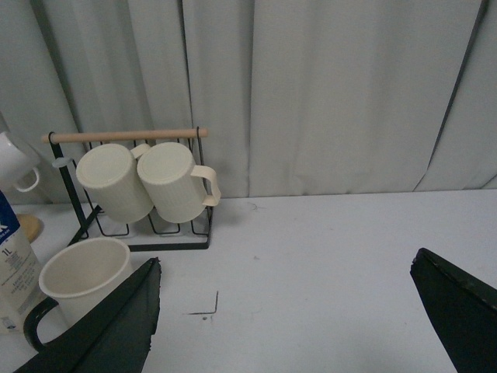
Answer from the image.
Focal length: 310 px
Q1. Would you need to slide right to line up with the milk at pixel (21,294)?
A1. No.

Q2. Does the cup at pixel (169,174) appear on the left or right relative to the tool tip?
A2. Left.

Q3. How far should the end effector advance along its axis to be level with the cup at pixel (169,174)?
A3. 27.6 centimeters.

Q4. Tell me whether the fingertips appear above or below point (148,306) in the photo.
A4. Above.

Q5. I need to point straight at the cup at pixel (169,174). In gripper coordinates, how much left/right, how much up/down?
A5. 11.0 centimeters left, 11.0 centimeters down.

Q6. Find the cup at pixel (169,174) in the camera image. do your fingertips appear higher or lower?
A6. Lower.

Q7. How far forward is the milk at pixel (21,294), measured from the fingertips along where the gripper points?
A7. 16.5 centimeters.

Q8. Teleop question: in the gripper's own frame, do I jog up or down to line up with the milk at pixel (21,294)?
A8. Down.

